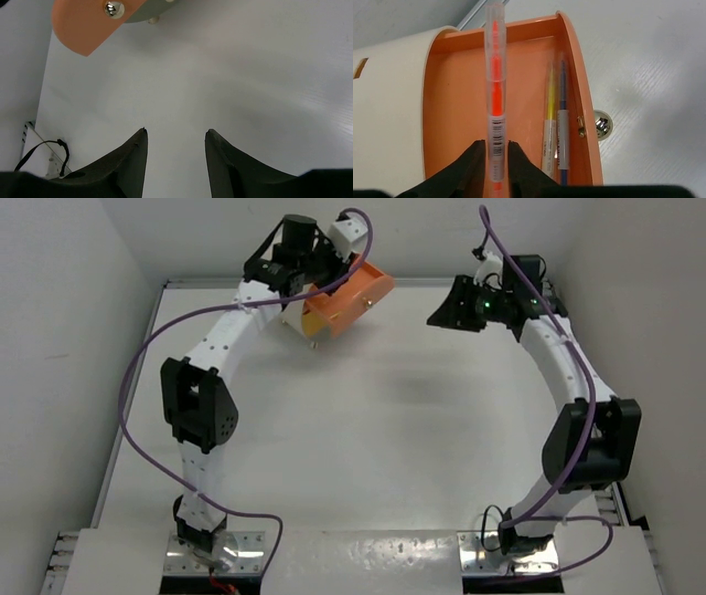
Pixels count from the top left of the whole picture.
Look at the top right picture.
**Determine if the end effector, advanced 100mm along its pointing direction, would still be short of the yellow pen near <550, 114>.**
no

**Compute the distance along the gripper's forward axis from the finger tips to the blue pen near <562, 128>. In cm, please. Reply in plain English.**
Along the tool axis, the blue pen near <562, 128> sits beyond the tool tip by 4.7cm.

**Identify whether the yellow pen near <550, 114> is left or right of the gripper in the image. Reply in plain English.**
From the hand's current position, the yellow pen near <550, 114> is to the right.

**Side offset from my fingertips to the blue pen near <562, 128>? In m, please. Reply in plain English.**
Measured left/right from the fingertips, the blue pen near <562, 128> sits 0.053m to the right.

